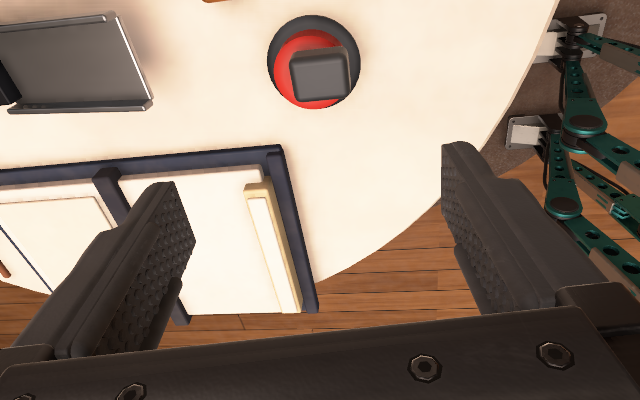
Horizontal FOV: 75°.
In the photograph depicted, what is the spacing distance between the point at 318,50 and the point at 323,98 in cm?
4.8

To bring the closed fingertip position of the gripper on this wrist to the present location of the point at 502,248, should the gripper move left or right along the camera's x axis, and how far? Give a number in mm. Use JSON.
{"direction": "right", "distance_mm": 44}

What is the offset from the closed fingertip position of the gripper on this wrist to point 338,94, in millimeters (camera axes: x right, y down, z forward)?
(22, -107, 275)

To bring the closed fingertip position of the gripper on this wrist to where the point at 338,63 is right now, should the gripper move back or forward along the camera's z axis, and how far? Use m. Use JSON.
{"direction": "forward", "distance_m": 0.255}

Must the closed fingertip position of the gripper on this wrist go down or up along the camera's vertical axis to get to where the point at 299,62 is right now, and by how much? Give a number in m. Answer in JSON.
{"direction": "up", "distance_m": 0.135}

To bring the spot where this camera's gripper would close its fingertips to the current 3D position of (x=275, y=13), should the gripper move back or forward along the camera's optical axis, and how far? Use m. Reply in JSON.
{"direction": "forward", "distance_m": 0.303}

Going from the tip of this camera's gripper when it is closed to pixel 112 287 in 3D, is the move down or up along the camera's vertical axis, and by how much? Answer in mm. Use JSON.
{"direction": "down", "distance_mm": 23}

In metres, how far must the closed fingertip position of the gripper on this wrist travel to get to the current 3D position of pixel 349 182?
0.44

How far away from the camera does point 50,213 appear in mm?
622

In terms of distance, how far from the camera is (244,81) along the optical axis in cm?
50.8

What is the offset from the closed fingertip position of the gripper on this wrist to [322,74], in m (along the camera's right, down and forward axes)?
(0.006, -0.124, 0.263)

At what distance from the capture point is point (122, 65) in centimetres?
43.8

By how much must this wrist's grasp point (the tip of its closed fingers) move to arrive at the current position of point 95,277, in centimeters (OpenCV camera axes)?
(-5.3, 2.1, -4.9)

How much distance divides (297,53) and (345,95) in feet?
0.21

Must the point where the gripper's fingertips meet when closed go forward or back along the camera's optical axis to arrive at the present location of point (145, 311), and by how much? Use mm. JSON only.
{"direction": "back", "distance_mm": 35}

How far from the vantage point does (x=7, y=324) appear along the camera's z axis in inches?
89.65

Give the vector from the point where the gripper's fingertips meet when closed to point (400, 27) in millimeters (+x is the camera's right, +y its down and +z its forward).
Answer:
(91, -187, 302)

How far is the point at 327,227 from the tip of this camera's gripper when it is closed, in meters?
0.49

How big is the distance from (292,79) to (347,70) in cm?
5.7

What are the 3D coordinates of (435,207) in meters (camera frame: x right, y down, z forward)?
(0.428, 0.028, 1.544)
